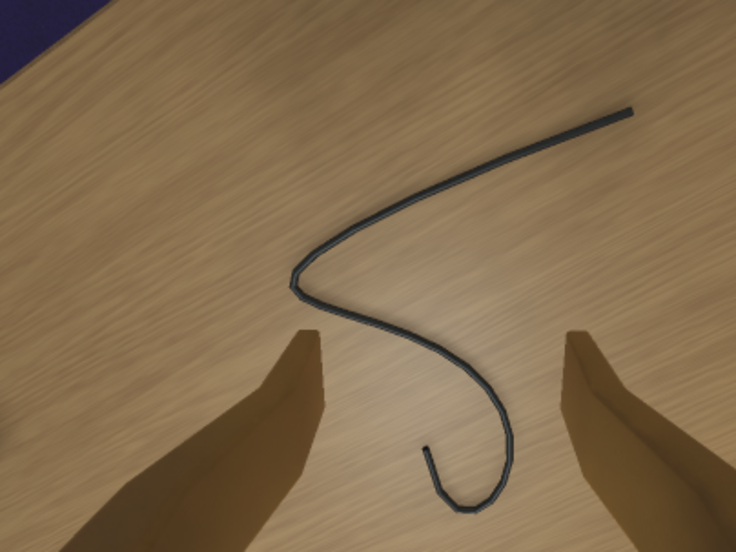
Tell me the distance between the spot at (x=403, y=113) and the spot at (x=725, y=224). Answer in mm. The distance is about 122 mm.
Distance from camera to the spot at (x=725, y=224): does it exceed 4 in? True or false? True.
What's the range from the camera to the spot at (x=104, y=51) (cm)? It's roughly 20.3 cm from the lens.
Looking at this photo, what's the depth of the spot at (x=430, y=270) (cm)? I'd say 21.7 cm.
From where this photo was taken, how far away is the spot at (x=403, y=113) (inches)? Depth: 7.7 in.
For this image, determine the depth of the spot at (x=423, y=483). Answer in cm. Estimated at 25.7 cm.
